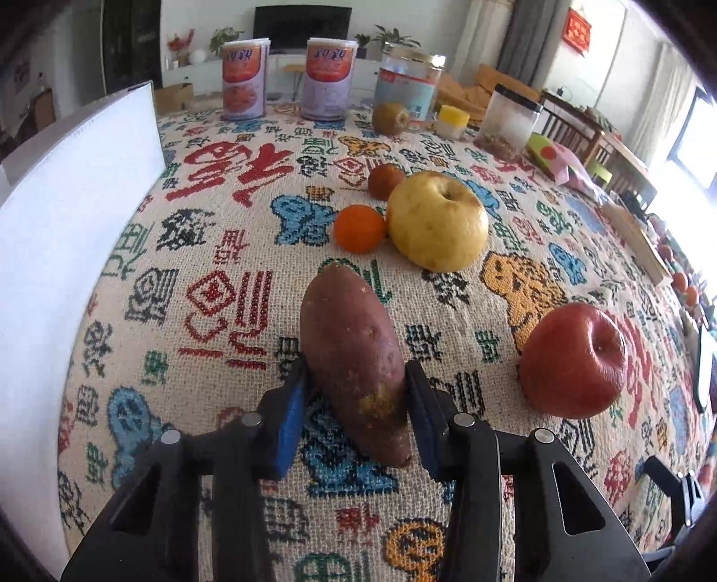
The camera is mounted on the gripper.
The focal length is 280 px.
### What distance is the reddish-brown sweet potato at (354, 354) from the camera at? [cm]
about 10.2cm

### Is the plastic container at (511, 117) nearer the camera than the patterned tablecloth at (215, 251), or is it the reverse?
the patterned tablecloth

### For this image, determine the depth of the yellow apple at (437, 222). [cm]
about 14.5cm

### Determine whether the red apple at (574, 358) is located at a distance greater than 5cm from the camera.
yes

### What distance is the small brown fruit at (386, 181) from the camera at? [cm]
about 20.4cm

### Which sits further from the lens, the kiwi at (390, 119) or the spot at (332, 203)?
the kiwi at (390, 119)

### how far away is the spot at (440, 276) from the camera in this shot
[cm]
about 17.9cm

